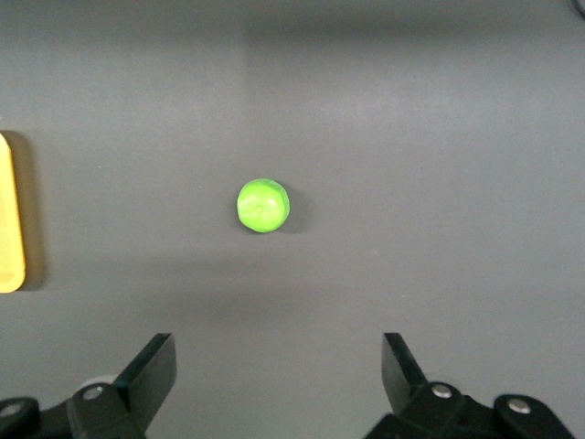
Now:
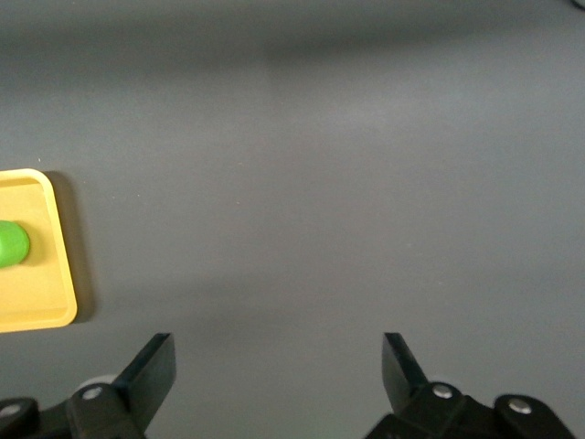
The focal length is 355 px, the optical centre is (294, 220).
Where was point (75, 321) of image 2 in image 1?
[21, 289]
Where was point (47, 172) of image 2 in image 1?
[5, 131]
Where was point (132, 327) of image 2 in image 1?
[81, 302]
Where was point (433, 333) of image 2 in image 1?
hidden
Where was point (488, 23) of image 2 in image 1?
[486, 25]
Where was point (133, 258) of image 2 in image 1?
[88, 231]
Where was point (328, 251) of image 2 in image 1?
[289, 249]
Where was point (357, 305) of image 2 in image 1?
[314, 308]
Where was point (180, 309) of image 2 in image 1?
[131, 289]
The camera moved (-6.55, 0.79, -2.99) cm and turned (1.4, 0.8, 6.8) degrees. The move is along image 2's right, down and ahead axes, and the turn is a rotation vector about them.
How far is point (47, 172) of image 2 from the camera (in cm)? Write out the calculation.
In image 1: (5, 131)
Lens distortion: small
Corrected for the turn = (5, 131) rotated by (-1.4, -0.8, -6.8) degrees = (-10, 174)
Disparity in x = -10 - 47 = -57 px
Pixels from centre = -10 - 294 = -304 px
Depth = (focal length * move right - pixels from centre * move ahead) / disparity = (355 * (-6.55) - (-304) * (-2.99)) / (-57) = (-2325.25 - 908.96) / (-57) = -3234.21 / (-57) = 56.7 cm
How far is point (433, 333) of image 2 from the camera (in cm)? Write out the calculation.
In image 1: hidden, so can't triangulate
Depth ~ 60.5 cm
